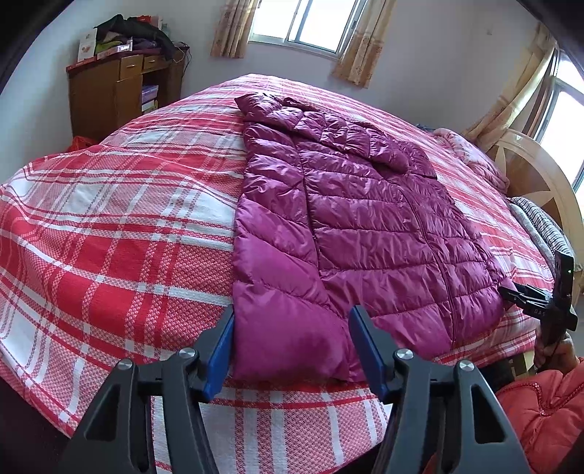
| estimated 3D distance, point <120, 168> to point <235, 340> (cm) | 22 |
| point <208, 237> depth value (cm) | 15 |
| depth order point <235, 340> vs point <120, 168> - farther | point <120, 168> |
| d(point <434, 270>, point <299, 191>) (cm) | 18 |
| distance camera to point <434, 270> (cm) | 22 |
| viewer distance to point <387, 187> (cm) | 29 |
